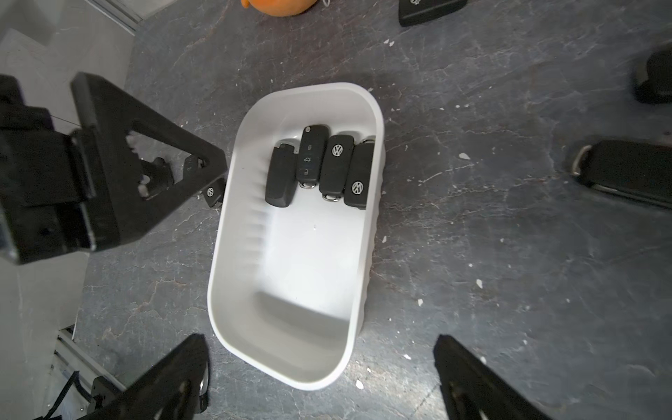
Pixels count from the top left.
width of the black car key seen at (281, 180)?
Answer: About 3.6 cm.
